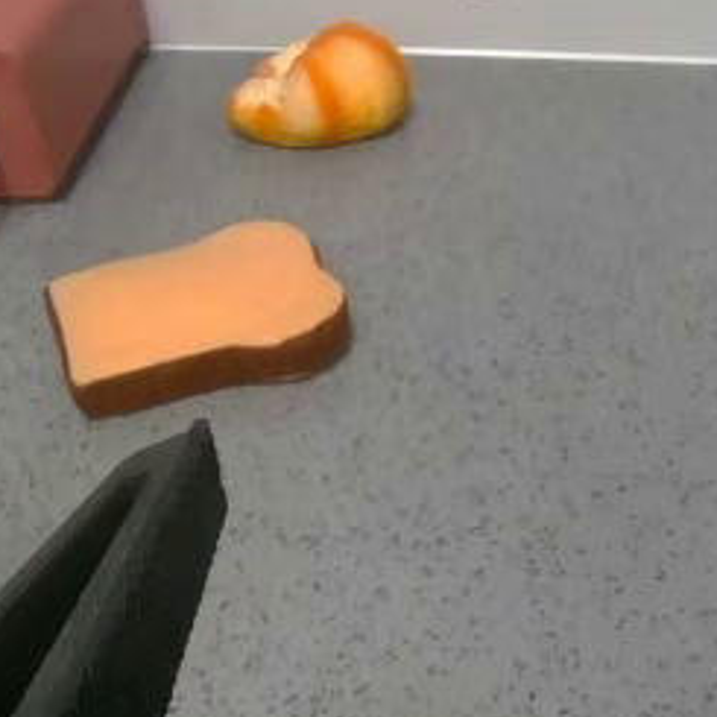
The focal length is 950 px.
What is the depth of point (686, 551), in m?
0.336
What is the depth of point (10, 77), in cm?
44.4
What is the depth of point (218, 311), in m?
0.394
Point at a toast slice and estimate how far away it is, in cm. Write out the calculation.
Location: (215, 314)
Edges: (63, 354), (338, 283)
Span in pixels = sqrt((338 - 63)^2 + (354 - 283)^2) = 284 px
True span ≈ 11.4 cm
Depth = focal length * true span / span in pixels = 950 * 11.4 / 284 = 38.1 cm
